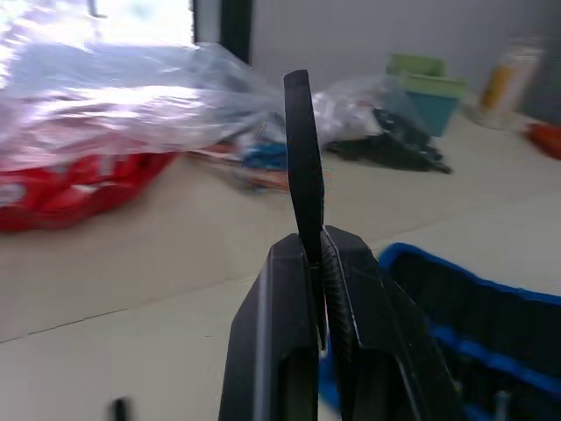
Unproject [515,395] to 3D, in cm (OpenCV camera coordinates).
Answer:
(14.2, 11.1, 20.4)

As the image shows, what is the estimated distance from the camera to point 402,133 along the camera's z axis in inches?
17.03

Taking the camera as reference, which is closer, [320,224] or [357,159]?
[320,224]

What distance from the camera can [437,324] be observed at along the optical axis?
0.782 feet

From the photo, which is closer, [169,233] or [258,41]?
[169,233]

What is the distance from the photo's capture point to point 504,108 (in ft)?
1.877

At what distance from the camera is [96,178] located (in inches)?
11.36

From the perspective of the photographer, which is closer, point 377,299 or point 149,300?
point 377,299

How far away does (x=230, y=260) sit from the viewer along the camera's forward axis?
0.271 meters

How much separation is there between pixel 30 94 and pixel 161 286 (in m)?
0.215

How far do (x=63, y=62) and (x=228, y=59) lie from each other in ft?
0.586

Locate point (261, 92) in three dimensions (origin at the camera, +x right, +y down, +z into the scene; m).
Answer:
(-0.024, -0.148, 0.436)

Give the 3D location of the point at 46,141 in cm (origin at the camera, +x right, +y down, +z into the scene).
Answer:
(-19.1, -5.6, 27.9)

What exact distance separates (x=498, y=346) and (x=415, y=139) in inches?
10.82

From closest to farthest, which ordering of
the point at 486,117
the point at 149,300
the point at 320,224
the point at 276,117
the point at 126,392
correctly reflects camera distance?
1. the point at 320,224
2. the point at 126,392
3. the point at 149,300
4. the point at 276,117
5. the point at 486,117

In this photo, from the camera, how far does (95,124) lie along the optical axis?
0.306 m

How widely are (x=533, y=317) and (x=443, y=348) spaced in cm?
8.1

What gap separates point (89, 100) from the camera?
1.070 feet

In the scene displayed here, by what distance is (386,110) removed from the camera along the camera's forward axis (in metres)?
0.469

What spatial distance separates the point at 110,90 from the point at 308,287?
0.362 m

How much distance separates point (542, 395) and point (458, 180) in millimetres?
281

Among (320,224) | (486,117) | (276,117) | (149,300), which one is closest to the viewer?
(320,224)

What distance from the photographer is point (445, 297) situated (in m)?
0.256
